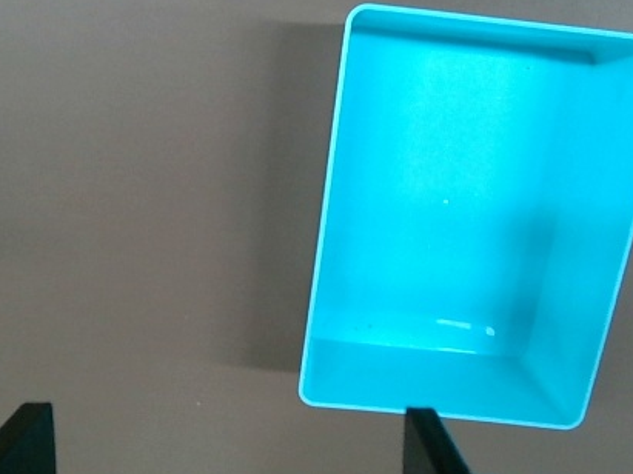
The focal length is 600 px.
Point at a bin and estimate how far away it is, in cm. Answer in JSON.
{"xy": [479, 185], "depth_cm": 54.8}
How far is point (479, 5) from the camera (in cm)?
51.1
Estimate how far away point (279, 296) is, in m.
0.580
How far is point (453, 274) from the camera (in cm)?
57.0
